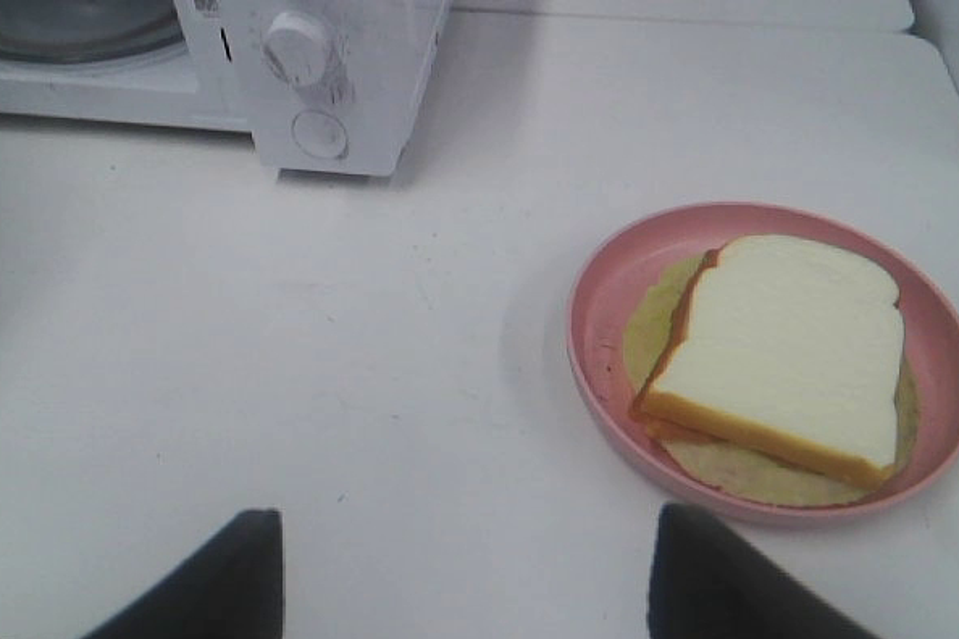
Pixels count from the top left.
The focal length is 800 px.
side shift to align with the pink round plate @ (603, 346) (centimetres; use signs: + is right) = +8.6
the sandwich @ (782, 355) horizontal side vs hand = right
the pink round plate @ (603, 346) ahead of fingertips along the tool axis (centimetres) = 33.1
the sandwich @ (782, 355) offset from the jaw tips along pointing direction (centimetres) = 26.4
